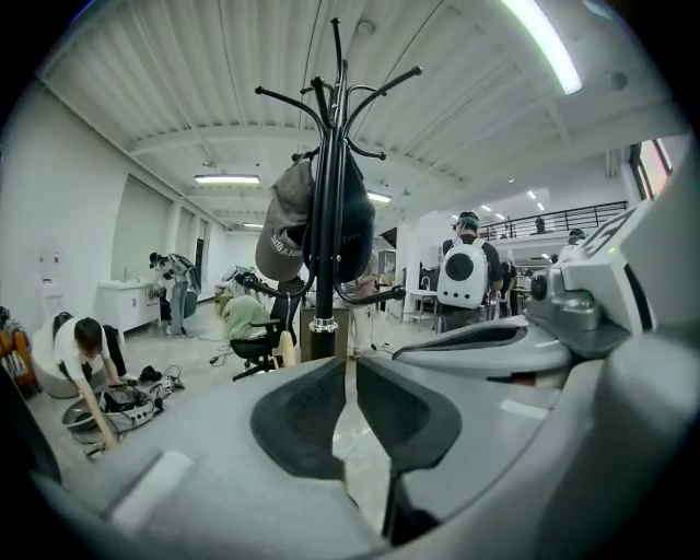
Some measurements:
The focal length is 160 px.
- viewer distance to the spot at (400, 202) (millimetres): 3757
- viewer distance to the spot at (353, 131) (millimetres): 1773
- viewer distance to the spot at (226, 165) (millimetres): 2217
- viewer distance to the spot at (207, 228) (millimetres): 4003
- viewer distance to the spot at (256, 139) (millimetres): 1556
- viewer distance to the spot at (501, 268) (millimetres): 1020
